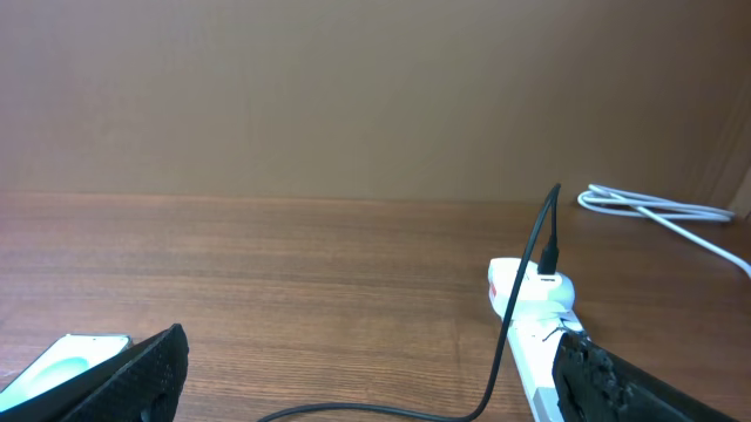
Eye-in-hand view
- fingertips to the phone along approach axis: 17.1 cm
- left-right and up-down from the gripper's centerline to the phone: Left 25.6 cm / down 17.6 cm
